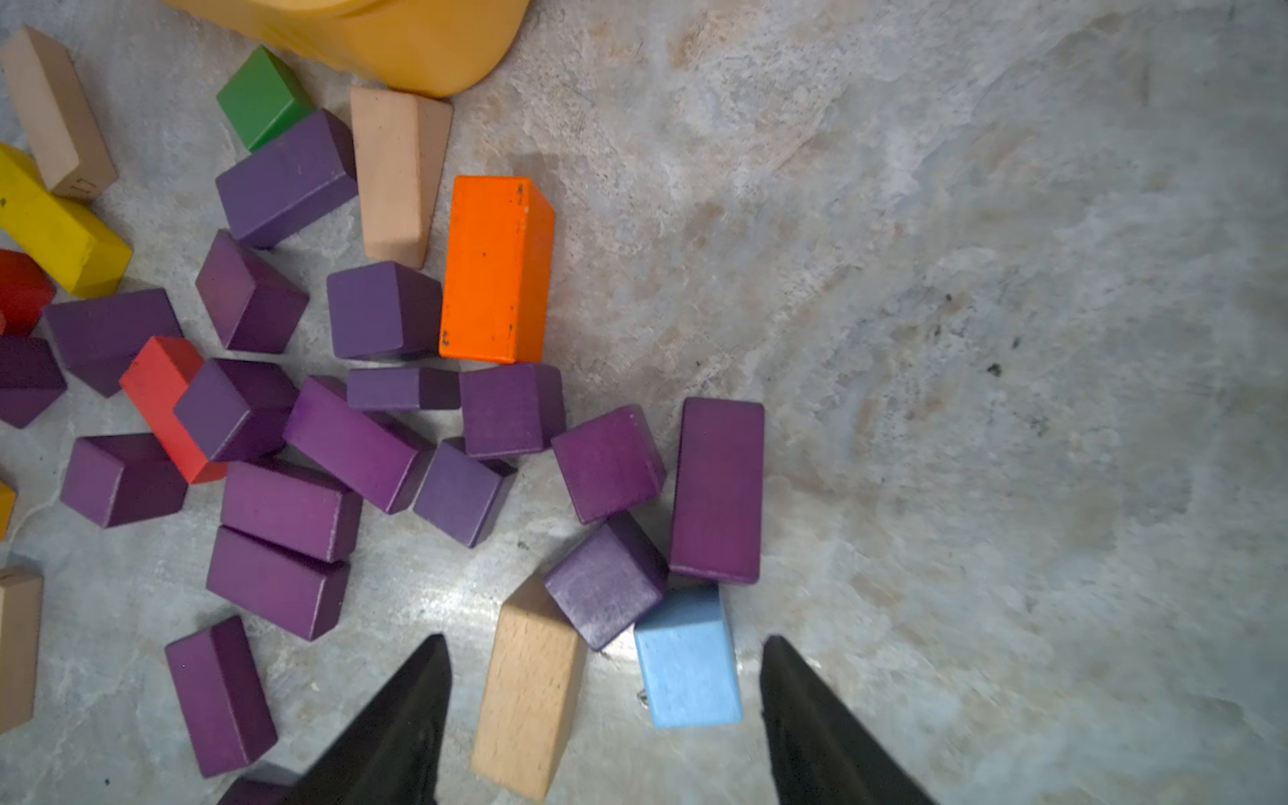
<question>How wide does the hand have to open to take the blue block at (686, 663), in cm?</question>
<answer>3.3 cm.</answer>
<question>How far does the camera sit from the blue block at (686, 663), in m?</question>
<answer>0.156 m.</answer>
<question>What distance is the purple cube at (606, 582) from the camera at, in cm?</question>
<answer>16.0 cm.</answer>
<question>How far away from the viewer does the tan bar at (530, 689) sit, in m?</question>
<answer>0.166 m.</answer>
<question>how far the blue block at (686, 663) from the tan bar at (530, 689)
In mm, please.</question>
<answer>58 mm.</answer>
